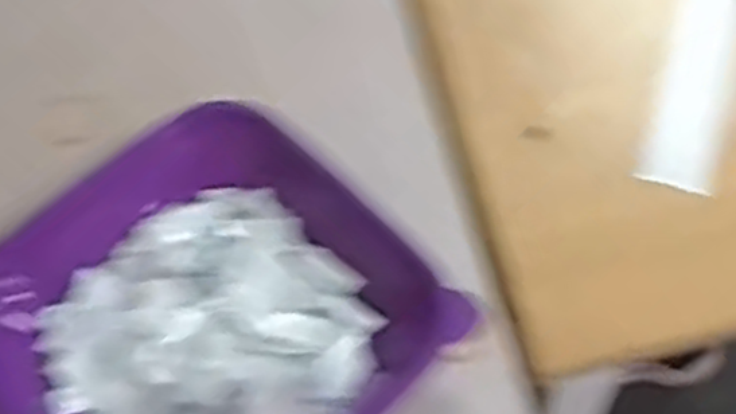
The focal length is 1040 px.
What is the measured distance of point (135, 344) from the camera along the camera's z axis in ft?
1.626

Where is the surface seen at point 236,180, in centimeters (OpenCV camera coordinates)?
(-6.7, -1.3, 54.7)

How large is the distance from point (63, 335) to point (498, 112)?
25.6 centimetres

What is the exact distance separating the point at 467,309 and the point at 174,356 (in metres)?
0.136

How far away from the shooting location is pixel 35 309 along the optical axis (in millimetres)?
505

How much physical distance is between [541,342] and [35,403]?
0.777 feet

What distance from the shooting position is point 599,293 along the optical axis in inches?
20.30

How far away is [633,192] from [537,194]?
52 millimetres

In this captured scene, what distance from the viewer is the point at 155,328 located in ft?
1.641

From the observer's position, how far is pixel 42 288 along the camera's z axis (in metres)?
0.505

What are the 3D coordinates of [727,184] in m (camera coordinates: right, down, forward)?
(0.193, -0.012, 0.540)

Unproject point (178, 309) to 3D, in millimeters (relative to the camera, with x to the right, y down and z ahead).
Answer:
(-89, 49, 506)

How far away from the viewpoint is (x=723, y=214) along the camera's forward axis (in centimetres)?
53.2

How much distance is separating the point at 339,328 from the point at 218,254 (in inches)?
2.86

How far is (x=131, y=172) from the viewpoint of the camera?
519mm

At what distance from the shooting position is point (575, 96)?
587mm

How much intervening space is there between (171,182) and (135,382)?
0.103 m

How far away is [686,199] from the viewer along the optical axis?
53.8 cm
